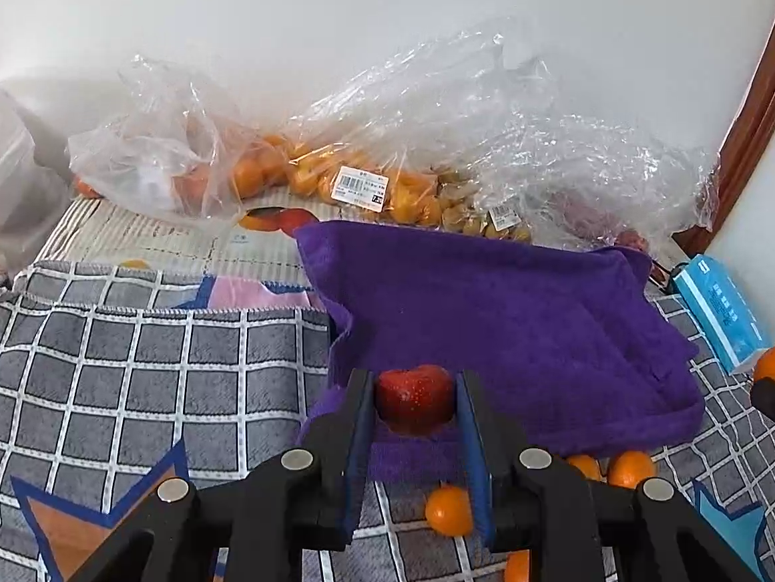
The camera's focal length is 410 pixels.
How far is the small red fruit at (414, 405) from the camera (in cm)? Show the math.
Physical span ≈ 2.1 cm
Endpoints: (414, 367), (414, 435)
Span in the image = 435 - 367 = 68 px
Distance from the camera = focal length * physical span / span in the image = 410 * 2.1 / 68 = 12.7 cm
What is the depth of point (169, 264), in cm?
30.3
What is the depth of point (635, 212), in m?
0.43
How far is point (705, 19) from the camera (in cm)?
40.8
